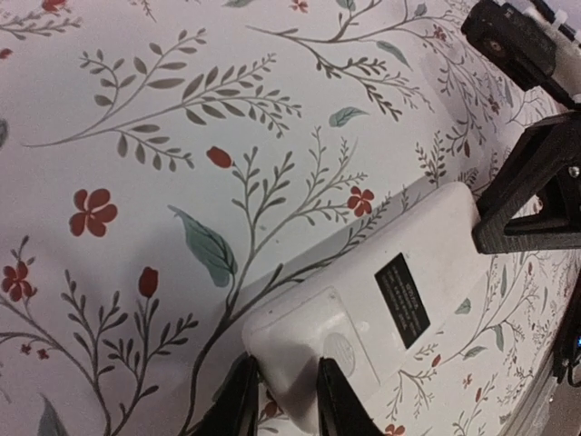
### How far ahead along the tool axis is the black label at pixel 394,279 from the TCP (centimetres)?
2.9 centimetres.

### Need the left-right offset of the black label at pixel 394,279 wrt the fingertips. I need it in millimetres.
Right by 40 millimetres.

